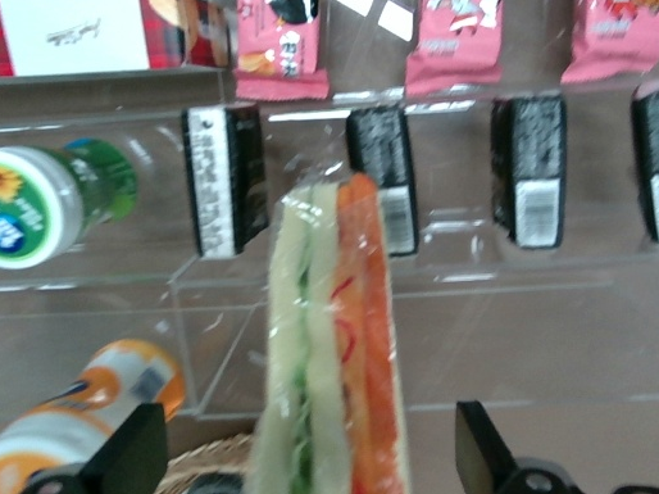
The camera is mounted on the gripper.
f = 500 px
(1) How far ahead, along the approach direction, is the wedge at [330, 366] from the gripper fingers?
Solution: 0.029 m in the pointing direction.
